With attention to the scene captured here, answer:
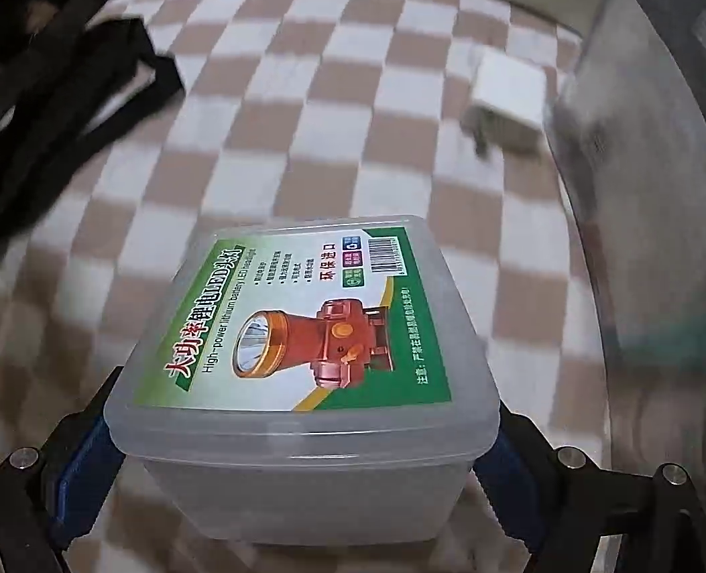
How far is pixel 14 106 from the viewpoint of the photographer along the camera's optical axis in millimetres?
182

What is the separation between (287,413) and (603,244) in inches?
7.18

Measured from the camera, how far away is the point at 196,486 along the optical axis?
8.8cm

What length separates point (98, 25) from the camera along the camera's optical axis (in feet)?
0.736

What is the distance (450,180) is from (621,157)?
8.8cm

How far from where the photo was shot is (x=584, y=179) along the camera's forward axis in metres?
0.192

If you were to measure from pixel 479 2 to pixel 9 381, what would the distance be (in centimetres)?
39.9

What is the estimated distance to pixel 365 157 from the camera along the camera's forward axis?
0.668ft

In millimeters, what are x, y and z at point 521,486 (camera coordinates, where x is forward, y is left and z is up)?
(76, -37, -42)

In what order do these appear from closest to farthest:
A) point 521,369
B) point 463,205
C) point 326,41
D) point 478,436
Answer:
1. point 478,436
2. point 521,369
3. point 463,205
4. point 326,41

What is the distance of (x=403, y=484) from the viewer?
0.289ft

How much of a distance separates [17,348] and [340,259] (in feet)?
0.663

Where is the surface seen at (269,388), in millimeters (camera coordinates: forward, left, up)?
(85, 17, -22)

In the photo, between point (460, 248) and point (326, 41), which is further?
point (326, 41)

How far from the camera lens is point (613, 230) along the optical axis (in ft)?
0.572

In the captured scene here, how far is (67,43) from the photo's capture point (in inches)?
7.80

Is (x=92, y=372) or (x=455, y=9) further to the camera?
(x=455, y=9)

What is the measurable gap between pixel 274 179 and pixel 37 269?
153 mm

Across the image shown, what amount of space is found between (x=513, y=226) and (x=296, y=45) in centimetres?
16.9

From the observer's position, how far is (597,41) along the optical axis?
14.5 centimetres

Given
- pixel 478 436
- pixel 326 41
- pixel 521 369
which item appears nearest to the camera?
pixel 478 436

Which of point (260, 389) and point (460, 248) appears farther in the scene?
point (460, 248)

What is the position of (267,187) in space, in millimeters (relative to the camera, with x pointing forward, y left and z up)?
(201, 42, 49)
